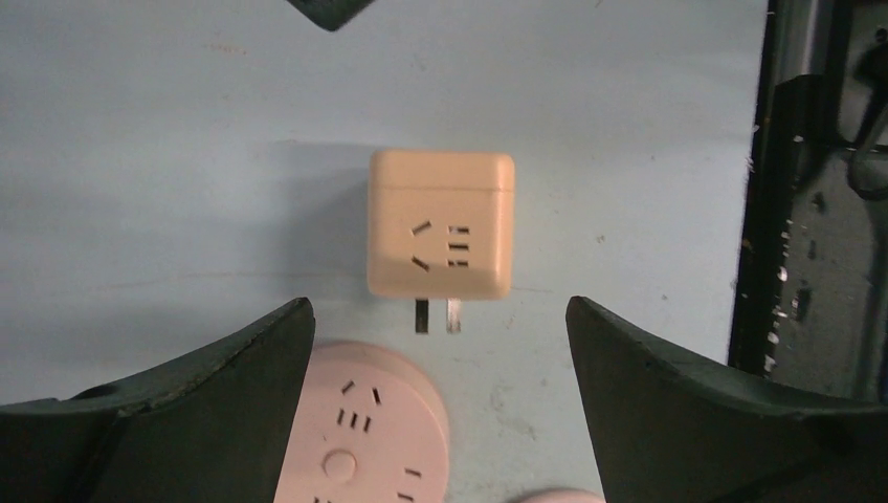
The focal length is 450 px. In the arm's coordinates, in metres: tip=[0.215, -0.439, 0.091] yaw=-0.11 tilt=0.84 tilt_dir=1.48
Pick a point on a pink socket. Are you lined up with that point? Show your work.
Pink socket: pixel (364, 456)
Going straight down, the gripper lands at: (442, 296)
Gap right in the image: about -0.038 m
Gap up in the image: about -0.079 m
Image right, in the arm's axes = (cos(yaw), sin(yaw)) = (cos(-0.11), sin(-0.11)) = (0.994, -0.110)
Image up, in the arm's axes = (-sin(yaw), cos(yaw)) = (0.110, 0.994)
Move = gap right * image right + gap up * image up = -0.038 * (0.994, -0.110) + (-0.079) * (0.110, 0.994) = (-0.046, -0.074) m
Target = tip + move = (0.215, -0.439) + (-0.046, -0.074) = (0.169, -0.513) m
Length of the move = sqrt((-0.046)^2 + (-0.074)^2) = 0.087 m
Lined up (within 0.02 m)? 0.087 >= 0.02, so no
